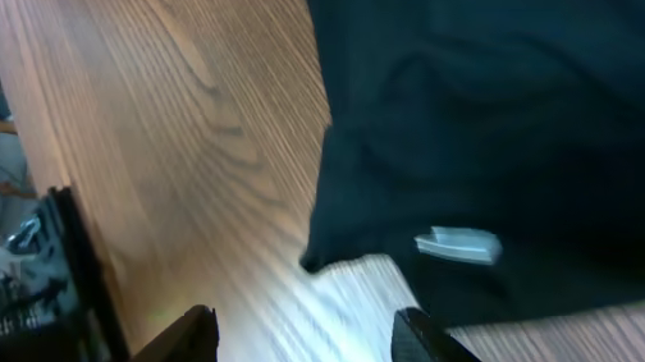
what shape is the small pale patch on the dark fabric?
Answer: it's roughly a small rectangle, longer than it is wide.
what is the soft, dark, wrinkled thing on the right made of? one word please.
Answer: fabric
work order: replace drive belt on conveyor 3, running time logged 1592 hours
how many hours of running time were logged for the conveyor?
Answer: the logged running time was 1592 hours.
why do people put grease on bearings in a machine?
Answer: grease cuts down friction and wear so the parts can turn smoothly.
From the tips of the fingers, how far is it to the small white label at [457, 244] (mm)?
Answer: 132
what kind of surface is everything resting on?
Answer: it's a brown surface with a visible wood grain.
